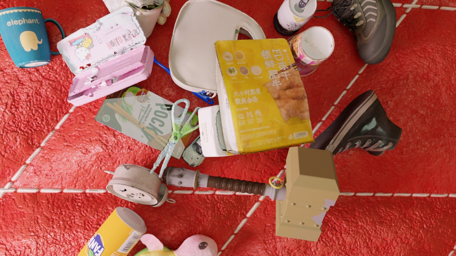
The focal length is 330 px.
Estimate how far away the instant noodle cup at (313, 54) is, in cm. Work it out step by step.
Edges: (293, 58), (333, 38)
Real size parallel to the image plane: about 9.5 cm
Apparent size = sqrt((333 - 293)^2 + (58 - 38)^2) = 45 px
Depth = focal length * real size / apparent size = 330 * 9.5 / 45 = 69.7 cm
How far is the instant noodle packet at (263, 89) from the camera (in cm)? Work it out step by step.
Edges: (255, 40), (270, 150)
Real size parallel to the image plane: about 21.8 cm
Apparent size = sqrt((270 - 255)^2 + (150 - 40)^2) = 111 px
Depth = focal length * real size / apparent size = 330 * 21.8 / 111 = 64.8 cm
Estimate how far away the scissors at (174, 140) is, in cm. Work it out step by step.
Edges: (187, 99), (161, 177)
Real size parallel to the image plane: about 16.8 cm
Apparent size = sqrt((187 - 161)^2 + (177 - 99)^2) = 82 px
Depth = focal length * real size / apparent size = 330 * 16.8 / 82 = 67.6 cm
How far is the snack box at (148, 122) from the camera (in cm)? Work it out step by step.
Edges: (106, 97), (189, 137)
Real size parallel to the image plane: about 19.2 cm
Apparent size = sqrt((189 - 106)^2 + (137 - 97)^2) = 92 px
Depth = focal length * real size / apparent size = 330 * 19.2 / 92 = 68.9 cm
